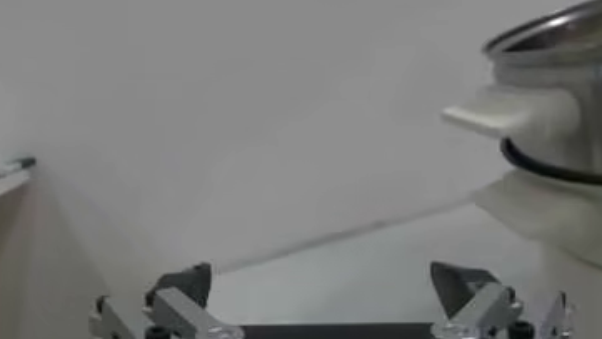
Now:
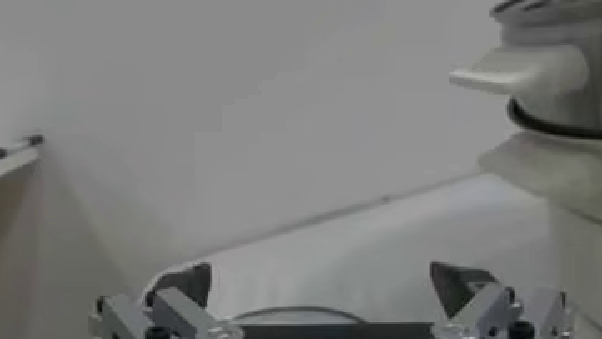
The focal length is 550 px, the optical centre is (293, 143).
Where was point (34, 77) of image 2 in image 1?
[27, 99]
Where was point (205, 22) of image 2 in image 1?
[200, 46]
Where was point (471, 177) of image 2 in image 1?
[465, 203]
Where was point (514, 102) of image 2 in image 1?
[507, 141]
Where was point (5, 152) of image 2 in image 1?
out of view
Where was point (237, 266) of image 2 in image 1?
[233, 288]
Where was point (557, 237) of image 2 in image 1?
[551, 276]
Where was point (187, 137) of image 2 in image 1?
[181, 161]
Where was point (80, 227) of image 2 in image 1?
[72, 250]
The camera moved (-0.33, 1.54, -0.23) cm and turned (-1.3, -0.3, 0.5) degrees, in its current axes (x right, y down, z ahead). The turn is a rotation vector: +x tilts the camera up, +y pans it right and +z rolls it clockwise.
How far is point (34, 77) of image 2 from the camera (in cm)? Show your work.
Same point in image 1: (27, 99)
Lens distortion: small
Corrected for the turn = (27, 99) rotated by (1.3, 0.3, -0.5) degrees = (30, 89)
Parallax in y = 89 − 77 = 12 px
Pixels from centre = 89 − 143 = -54 px
Depth = (focal length × move down − pixels from centre × move ahead) / parallax = (550 × 1.54 − (-54) × (-0.23)) / 12 = (847 − 12.42) / 12 = 834.58 / 12 = 69.5 cm
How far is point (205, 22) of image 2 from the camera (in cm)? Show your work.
Same point in image 1: (200, 46)
Lens distortion: small
Corrected for the turn = (200, 46) rotated by (1.3, 0.3, -0.5) degrees = (202, 34)
Parallax in y = 34 − 22 = 12 px
Pixels from centre = 34 − 143 = -109 px
Depth = (focal length × move down − pixels from centre × move ahead) / parallax = (550 × 1.54 − (-109) × (-0.23)) / 12 = (847 − 25.07) / 12 = 821.93 / 12 = 68.5 cm
